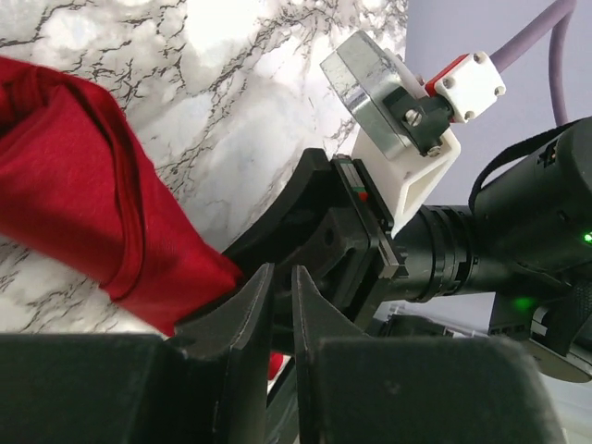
[INFO] the point at (92, 63) z distance from camera (cm): 15.0
[INFO] 3D dist the point at (348, 323) to the point at (474, 253) (cm): 14.3
[INFO] deeper object, the point at (474, 253) vs the point at (353, 191): point at (474, 253)
[INFO] the point at (488, 261) or the point at (485, 136) in front: point at (488, 261)
[INFO] nearer to lens (the point at (348, 323) / the point at (61, 181)): point at (348, 323)
